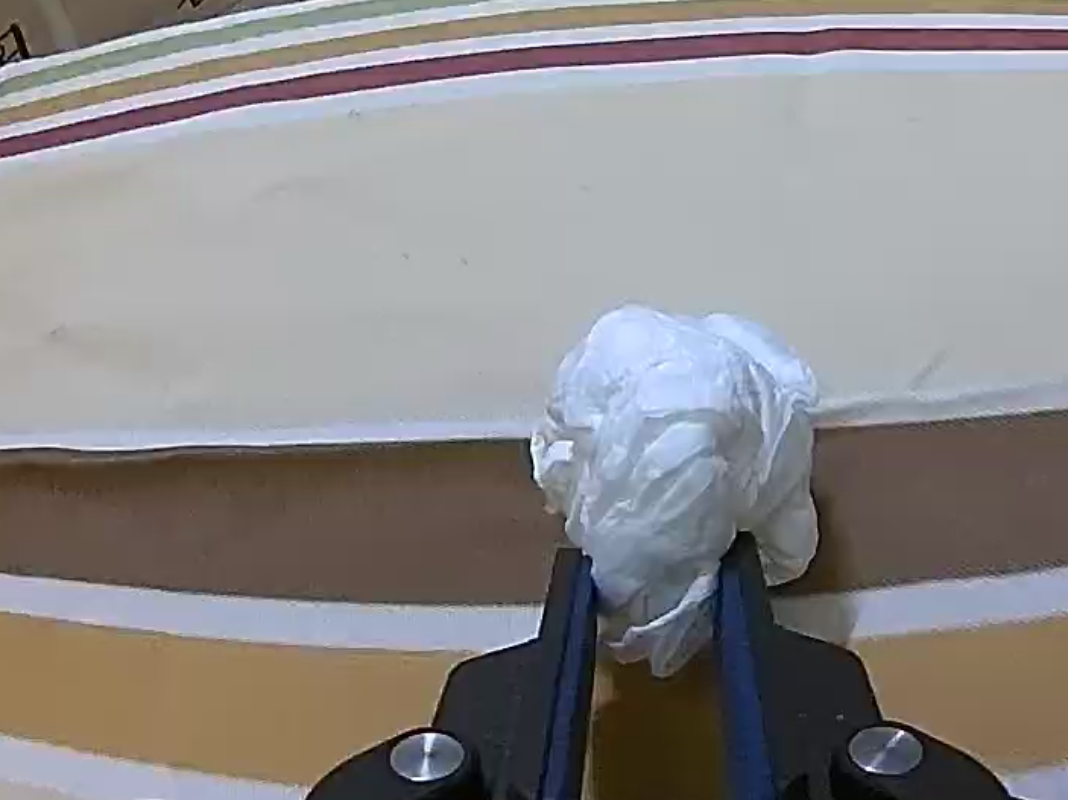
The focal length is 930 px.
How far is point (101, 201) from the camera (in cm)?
21.6
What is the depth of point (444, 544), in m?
0.145
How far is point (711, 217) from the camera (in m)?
0.191
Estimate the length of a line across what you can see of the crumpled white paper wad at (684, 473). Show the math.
Real size ≈ 3.7 cm
Edges: (562, 527), (817, 415)
Size in the image = √((817 − 562)² + (527 − 415)²) = 279 px
